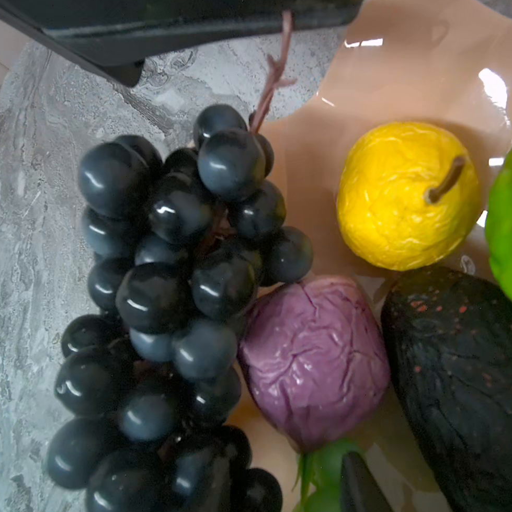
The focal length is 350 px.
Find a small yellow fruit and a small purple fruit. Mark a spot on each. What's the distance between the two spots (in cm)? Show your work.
Small yellow fruit: pixel (406, 195), depth ≈ 10.8 cm
Small purple fruit: pixel (313, 358), depth ≈ 10.6 cm
Offset across the image ≈ 5.5 cm
Depth offset = 10.8 − 10.6 = 0.2 cm
Straight-line distance = √(offset across the image² + depth offset²) = √(5.5² + 0.2²) = 5.5 cm
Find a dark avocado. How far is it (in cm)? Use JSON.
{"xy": [509, 401], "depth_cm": 9.2}
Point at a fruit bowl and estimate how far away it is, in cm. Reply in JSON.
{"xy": [416, 54], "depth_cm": 13.5}
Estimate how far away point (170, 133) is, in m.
0.273
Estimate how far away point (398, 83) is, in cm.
14.1
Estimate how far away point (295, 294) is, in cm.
11.5
